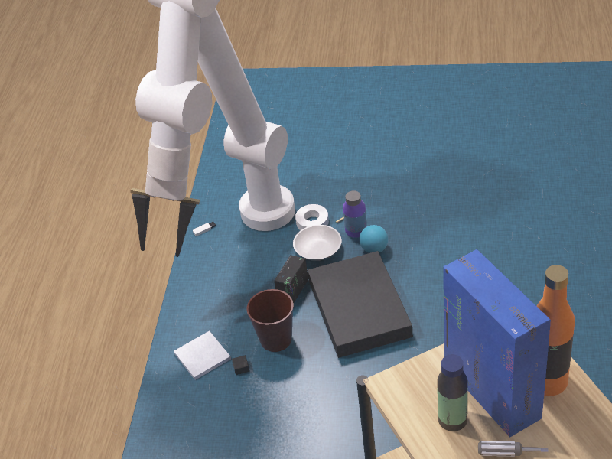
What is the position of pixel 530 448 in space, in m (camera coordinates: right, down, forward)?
(0.312, 0.305, 1.497)

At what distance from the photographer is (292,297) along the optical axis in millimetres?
2050

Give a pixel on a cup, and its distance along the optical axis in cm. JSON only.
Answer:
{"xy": [271, 312], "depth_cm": 199.9}

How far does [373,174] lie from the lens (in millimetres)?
2305

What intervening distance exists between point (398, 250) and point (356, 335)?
0.258 m

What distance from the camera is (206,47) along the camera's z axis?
1.831 metres

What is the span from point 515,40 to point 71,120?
1.517 metres

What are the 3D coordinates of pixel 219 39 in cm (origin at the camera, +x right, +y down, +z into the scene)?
(-14.6, -32.3, 183.3)

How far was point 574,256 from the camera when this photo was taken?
2.077 m

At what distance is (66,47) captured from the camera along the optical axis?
3893mm

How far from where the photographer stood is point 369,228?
2.110 meters

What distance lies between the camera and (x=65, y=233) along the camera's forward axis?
10.458 ft

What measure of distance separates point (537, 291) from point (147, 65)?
2115 millimetres

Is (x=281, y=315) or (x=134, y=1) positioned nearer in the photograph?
(x=281, y=315)

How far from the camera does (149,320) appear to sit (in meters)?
2.907

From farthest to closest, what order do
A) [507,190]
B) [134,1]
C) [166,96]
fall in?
[134,1]
[507,190]
[166,96]

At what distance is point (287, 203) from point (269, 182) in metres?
0.081

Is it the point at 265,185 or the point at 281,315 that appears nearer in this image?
the point at 281,315
